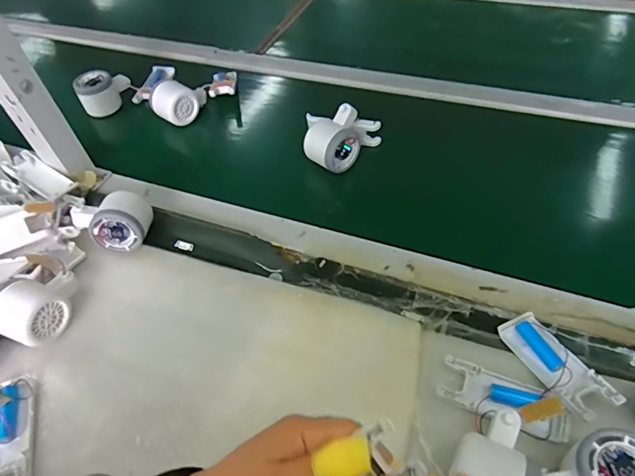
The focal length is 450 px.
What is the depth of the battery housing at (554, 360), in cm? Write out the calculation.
Opposite edges: (519, 316), (619, 405)
Physical span: about 11.8 cm
Apparent span = sqrt((619 - 519)^2 + (405 - 316)^2) = 134 px
Depth = focal length * physical span / apparent span = 450 * 11.8 / 134 = 39.6 cm
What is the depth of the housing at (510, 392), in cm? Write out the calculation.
Opposite edges: (438, 386), (569, 437)
Physical span: about 12.0 cm
Apparent span = sqrt((569 - 438)^2 + (437 - 386)^2) = 141 px
Depth = focal length * physical span / apparent span = 450 * 12.0 / 141 = 38.3 cm
